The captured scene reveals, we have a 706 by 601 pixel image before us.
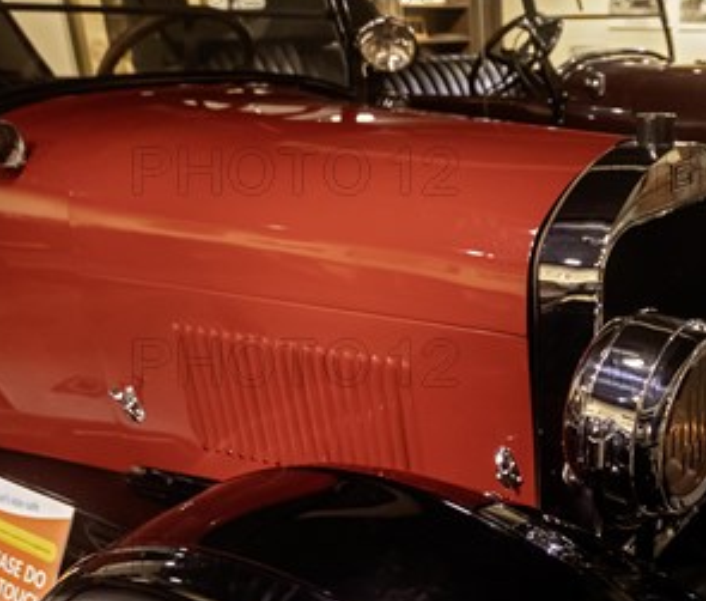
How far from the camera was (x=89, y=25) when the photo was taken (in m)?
3.04

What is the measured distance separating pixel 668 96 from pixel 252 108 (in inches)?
102

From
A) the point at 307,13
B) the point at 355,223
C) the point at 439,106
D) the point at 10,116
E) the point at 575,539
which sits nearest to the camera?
the point at 575,539

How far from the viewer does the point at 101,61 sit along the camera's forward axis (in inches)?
104

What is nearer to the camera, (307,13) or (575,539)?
(575,539)

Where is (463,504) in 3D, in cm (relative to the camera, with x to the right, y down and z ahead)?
(15, 28, 128)

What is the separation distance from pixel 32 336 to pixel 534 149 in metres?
1.10

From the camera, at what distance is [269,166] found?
1698mm

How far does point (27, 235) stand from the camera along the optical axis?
1.87m

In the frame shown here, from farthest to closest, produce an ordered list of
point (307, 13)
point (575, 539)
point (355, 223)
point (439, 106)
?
point (439, 106)
point (307, 13)
point (355, 223)
point (575, 539)

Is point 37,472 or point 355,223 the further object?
point 37,472

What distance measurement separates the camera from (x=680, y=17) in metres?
4.46

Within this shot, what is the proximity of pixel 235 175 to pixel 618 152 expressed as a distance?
2.18 feet

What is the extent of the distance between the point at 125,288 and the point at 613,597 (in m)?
1.06

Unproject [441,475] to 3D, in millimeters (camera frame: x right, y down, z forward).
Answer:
(149, 295, 1552)

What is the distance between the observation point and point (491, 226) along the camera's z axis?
1.42 metres

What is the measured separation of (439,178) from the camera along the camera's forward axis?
154 cm

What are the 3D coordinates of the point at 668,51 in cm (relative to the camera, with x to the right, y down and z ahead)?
(148, -116, 446)

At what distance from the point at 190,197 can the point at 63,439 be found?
2.29 ft

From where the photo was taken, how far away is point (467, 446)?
152cm

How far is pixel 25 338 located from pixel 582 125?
2.68m

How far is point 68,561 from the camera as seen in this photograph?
6.26ft

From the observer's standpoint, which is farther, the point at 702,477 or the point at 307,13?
the point at 307,13
